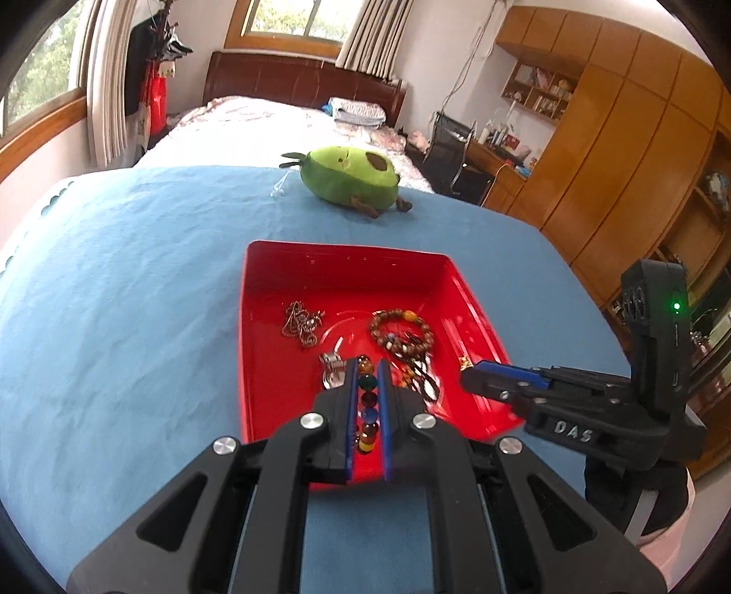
Along the optical axis, pixel (273, 256) is offset behind pixel (311, 512) by 11 centimeters.
Along the optical axis, pixel (285, 87) is offset behind pixel (367, 413) by 170 centimeters.
Along the optical axis, pixel (497, 154) is offset behind pixel (406, 446) by 209 centimeters.
From the viewpoint of this photo, pixel (474, 189) is 211 centimeters away.
Pixel (367, 413) and pixel (285, 87) are 261 centimeters apart.
